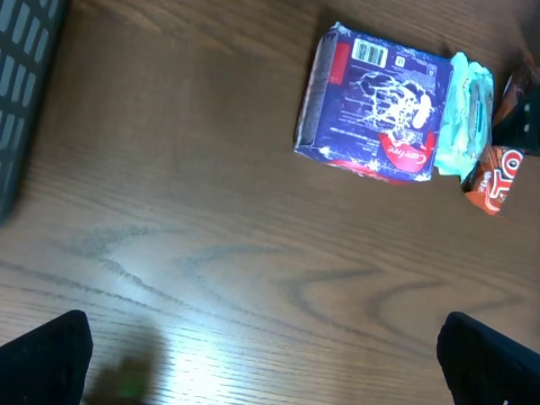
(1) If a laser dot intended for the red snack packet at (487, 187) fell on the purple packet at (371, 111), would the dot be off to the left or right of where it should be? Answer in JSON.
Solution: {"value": "left"}
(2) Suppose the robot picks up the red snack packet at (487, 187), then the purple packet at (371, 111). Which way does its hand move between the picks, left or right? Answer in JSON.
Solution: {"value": "left"}
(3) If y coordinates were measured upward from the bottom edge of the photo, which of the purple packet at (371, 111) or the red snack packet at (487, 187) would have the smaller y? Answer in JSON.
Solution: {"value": "the red snack packet"}
